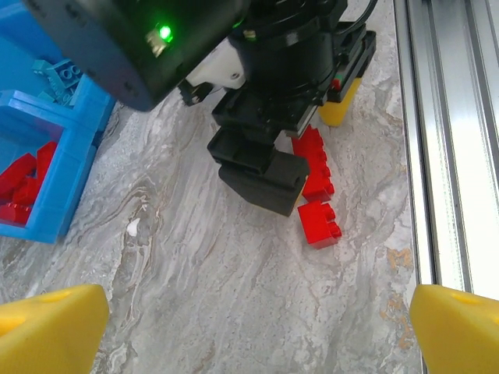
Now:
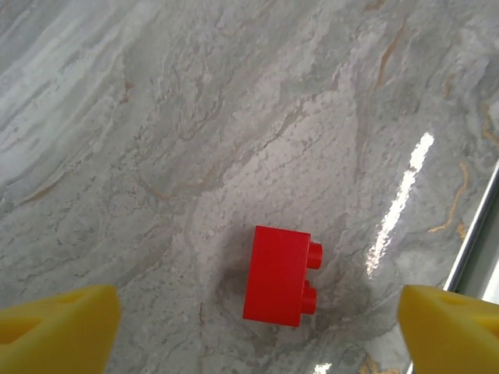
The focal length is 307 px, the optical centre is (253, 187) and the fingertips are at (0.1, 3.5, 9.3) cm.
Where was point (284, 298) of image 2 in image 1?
[320, 228]
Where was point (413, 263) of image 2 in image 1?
[387, 195]
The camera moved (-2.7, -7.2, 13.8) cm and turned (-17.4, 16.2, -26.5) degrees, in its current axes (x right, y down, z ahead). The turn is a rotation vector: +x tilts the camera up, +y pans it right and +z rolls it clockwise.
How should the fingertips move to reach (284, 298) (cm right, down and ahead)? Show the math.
Same point in image 1: (320, 228)
Lens distortion: small
Without the rotation = (320, 228) rotated by (17.4, -16.2, 26.5) degrees = (231, 142)
Shift in y = 142 - 298 = -156 px
Pixels from centre = 142 - 187 = -45 px
Depth = (focal length · move down - pixels from centre · move ahead) / shift = (307 · (-7.2) - (-45) · 13.8) / (-156) = (-2210.4 - (-621)) / (-156) = -1589.4 / (-156) = 10.2 cm
Right of the camera = (x - centre x) · depth / focal length = (284 - 253) · 10.2 / 307 = 1.0 cm
Down from the camera = (y - centre y) · depth / focal length = (298 - 187) · 10.2 / 307 = 3.7 cm
Offset = (right, down, depth) - fingertips = (1.0, 3.7, 10.2) - (0.1, 3.5, 9.3) = (0.9, 0.2, 0.9) cm
If I closed now, would that point be between the fingertips? maybe
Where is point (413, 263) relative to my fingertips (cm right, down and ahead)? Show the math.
Same point in image 1: (387, 195)
Lens distortion: small
Without the rotation = (387, 195) rotated by (17.4, -16.2, 26.5) degrees = (300, 143)
Shift in y = 143 - 263 = -120 px
Pixels from centre = 143 - 187 = -44 px
Depth = (focal length · move down - pixels from centre · move ahead) / shift = (307 · (-7.2) - (-44) · 13.8) / (-120) = (-2210.4 - (-607.2)) / (-120) = -1603.2 / (-120) = 13.4 cm
Right of the camera = (x - centre x) · depth / focal length = (413 - 253) · 13.4 / 307 = 7.0 cm
Down from the camera = (y - centre y) · depth / focal length = (263 - 187) · 13.4 / 307 = 3.3 cm
Offset = (right, down, depth) - fingertips = (7.0, 3.3, 13.4) - (0.1, 3.5, 9.3) = (6.9, -0.2, 4.1) cm
If I closed now, would that point be between the fingertips? no
